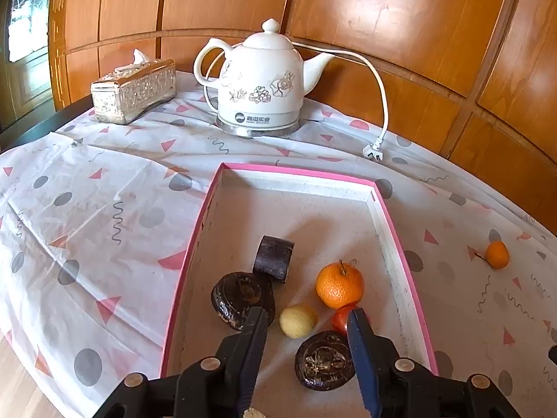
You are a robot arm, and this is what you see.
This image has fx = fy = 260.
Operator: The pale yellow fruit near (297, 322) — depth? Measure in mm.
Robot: It's roughly 177 mm from the lens.
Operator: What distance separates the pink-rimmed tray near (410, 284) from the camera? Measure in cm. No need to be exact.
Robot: I'd estimate 21 cm.
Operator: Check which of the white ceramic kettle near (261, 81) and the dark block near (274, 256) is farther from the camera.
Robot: The more distant is the white ceramic kettle.
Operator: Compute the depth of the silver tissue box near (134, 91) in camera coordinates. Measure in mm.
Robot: About 347 mm.
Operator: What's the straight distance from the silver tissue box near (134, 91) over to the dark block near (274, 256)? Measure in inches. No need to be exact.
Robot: roughly 18 in
